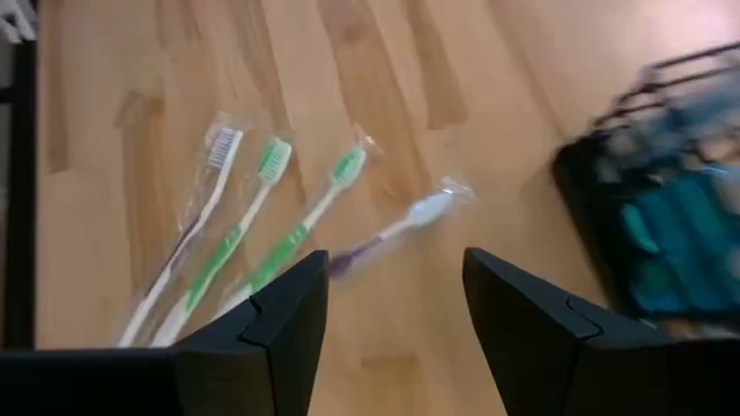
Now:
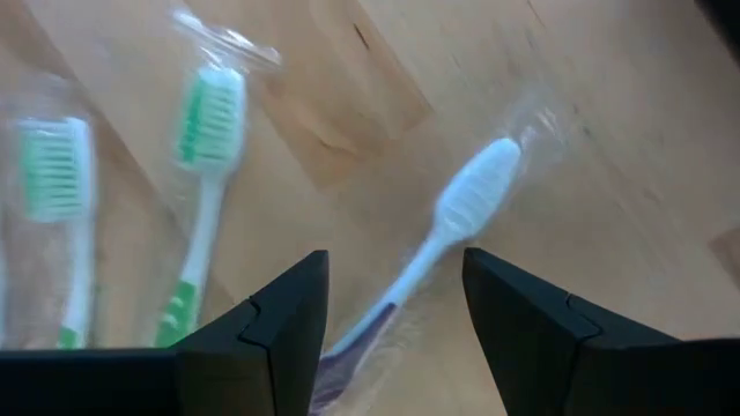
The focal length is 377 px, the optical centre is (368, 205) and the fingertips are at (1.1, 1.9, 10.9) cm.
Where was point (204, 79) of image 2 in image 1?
[352, 149]
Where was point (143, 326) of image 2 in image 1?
[276, 238]
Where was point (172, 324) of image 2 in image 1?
[292, 242]
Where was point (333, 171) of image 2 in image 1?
[385, 205]
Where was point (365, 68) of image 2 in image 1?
[413, 167]
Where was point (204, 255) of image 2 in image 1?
[316, 217]
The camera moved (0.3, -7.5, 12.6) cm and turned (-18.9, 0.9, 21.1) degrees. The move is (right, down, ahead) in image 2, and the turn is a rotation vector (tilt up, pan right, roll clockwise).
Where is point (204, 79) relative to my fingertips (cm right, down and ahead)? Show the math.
In image 1: (352, 149)
Lens distortion: small
With the camera's turn undone = (352, 149) rotated by (18.9, -0.9, -21.1) degrees = (298, 25)
Shift in x = 298 - 204 = 94 px
Pixels from centre = 298 - 368 = -70 px
Depth = (focal length * move right - pixels from centre * move ahead) / shift = (377 * 0.3 - (-70) * 12.6) / 94 = (113.1 - (-882)) / 94 = 995.1 / 94 = 10.6 cm
Right of the camera = (x - centre x) * depth / focal length = (204 - 368) * 10.6 / 377 = -4.6 cm
Down from the camera = (y - centre y) * depth / focal length = (79 - 205) * 10.6 / 377 = -3.5 cm
From the fingertips = (right, down, depth) - fingertips = (-4.6, -3.5, 10.6) - (1.1, 1.9, 10.9) = (-5.7, -5.4, -0.3) cm
Is that point where the fingertips would close? no
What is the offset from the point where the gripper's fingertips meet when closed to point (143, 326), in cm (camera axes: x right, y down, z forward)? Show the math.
In image 1: (276, 238)
Lens distortion: small
With the camera's turn undone = (276, 238) rotated by (18.9, -0.9, -21.1) degrees = (264, 148)
Shift in y = 148 - 326 = -178 px
Pixels from centre = 148 - 205 = -57 px
Depth = (focal length * move down - pixels from centre * move ahead) / shift = (377 * (-7.5) - (-57) * 12.6) / (-178) = (-2827.5 - (-718.2)) / (-178) = -2109.3 / (-178) = 11.9 cm
Right of the camera = (x - centre x) * depth / focal length = (143 - 368) * 11.9 / 377 = -7.1 cm
Down from the camera = (y - centre y) * depth / focal length = (326 - 205) * 11.9 / 377 = 3.8 cm
From the fingertips = (right, down, depth) - fingertips = (-7.1, 3.8, 11.9) - (1.1, 1.9, 10.9) = (-8.2, 1.9, 1.0) cm
Is that point where the fingertips would close? no
